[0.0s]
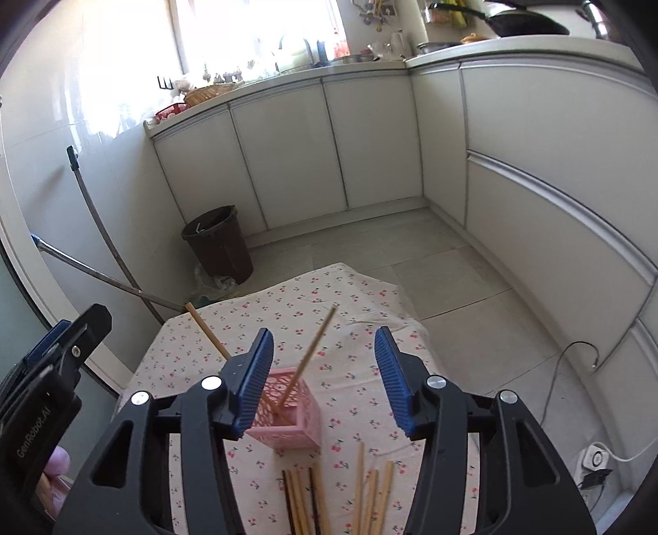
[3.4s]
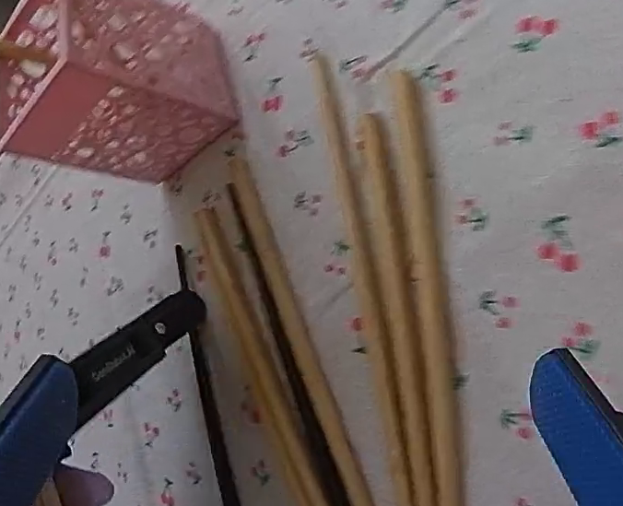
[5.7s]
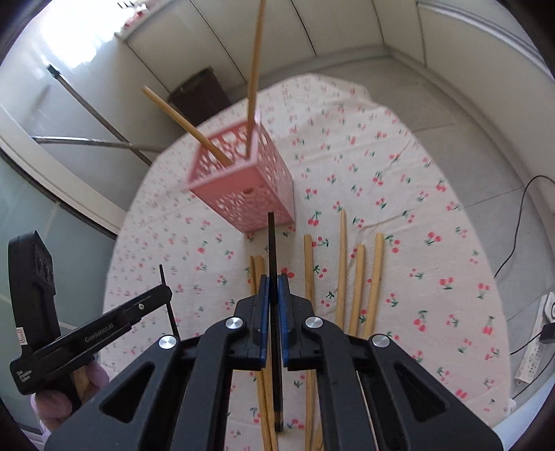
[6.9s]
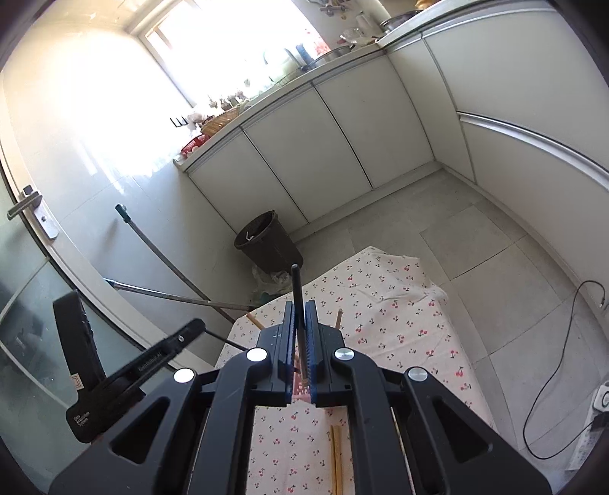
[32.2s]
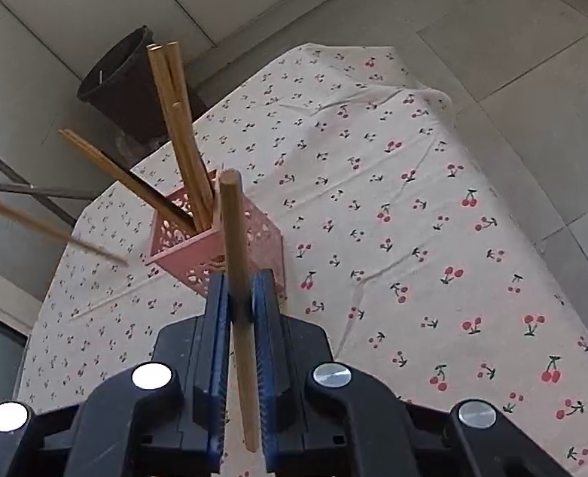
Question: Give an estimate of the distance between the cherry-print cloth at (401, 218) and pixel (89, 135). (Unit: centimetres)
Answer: 109.2 cm.

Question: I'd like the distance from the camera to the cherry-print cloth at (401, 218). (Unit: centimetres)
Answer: 38.2 cm.

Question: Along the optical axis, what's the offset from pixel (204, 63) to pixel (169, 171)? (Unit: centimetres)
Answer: -69.1 cm.

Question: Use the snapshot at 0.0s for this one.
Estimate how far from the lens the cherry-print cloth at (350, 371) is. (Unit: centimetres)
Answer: 36.2 cm.

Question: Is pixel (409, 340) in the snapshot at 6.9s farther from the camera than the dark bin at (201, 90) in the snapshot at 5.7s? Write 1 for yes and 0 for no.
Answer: 0

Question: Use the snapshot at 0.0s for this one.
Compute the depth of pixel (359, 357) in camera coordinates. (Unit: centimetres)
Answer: 37.9 cm.

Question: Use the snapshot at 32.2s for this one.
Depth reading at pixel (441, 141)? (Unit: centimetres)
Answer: 40.2 cm.

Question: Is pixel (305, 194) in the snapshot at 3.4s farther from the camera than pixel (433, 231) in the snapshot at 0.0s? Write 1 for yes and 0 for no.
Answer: 0

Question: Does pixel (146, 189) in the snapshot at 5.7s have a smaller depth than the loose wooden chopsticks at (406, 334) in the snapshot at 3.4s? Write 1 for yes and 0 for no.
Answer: 0

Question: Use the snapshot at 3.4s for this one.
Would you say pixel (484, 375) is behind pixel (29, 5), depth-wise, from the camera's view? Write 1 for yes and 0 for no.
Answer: 0

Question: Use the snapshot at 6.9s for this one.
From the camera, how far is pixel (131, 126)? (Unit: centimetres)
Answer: 82.8 cm.

